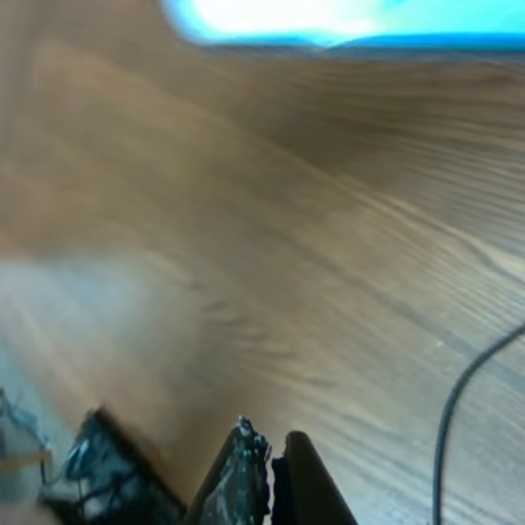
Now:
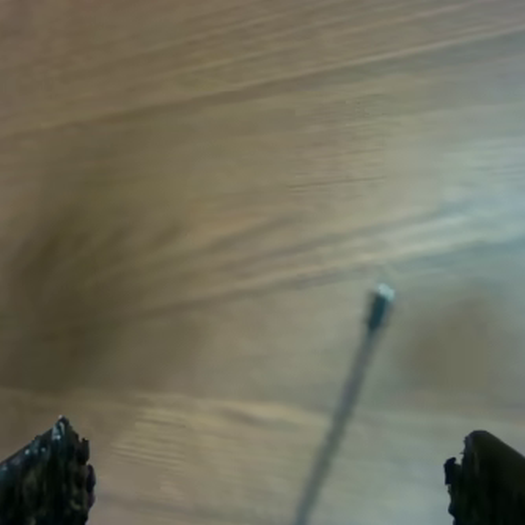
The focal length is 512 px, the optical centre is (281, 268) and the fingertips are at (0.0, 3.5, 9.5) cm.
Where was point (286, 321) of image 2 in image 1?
out of view
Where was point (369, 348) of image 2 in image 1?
out of view
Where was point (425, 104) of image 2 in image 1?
out of view
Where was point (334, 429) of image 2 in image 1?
out of view
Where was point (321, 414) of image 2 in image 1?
out of view
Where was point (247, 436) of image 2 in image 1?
[478, 272]
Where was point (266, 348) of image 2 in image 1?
out of view
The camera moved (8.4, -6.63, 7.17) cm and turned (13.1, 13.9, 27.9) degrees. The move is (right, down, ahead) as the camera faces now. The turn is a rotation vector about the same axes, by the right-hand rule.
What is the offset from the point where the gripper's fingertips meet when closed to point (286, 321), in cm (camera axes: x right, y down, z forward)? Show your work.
Same point in image 1: out of view, so can't triangulate
Depth by eye ≈ 32.8 cm
Right of the camera = (x − centre x) × depth ÷ focal length = (286 − 281) × 32.8 ÷ 512 = 0.3 cm
Down from the camera = (y − centre y) × depth ÷ focal length = (321 − 268) × 32.8 ÷ 512 = 3.4 cm
From the fingertips = (right, down, depth) − fingertips = (0.3, 3.4, 32.8) − (0.0, 3.5, 9.5) = (0.3, -0.1, 23.3) cm
Between the fingers? no
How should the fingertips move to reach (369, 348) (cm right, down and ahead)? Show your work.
Same point in image 1: out of view, so can't triangulate
Depth by eye ≈ 30.8 cm
Right of the camera = (x − centre x) × depth ÷ focal length = (369 − 281) × 30.8 ÷ 512 = 5.3 cm
Down from the camera = (y − centre y) × depth ÷ focal length = (348 − 268) × 30.8 ÷ 512 = 4.8 cm
From the fingertips = (right, down, depth) − fingertips = (5.3, 4.8, 30.8) − (0.0, 3.5, 9.5) = (5.3, 1.3, 21.3) cm
Between the fingers? no
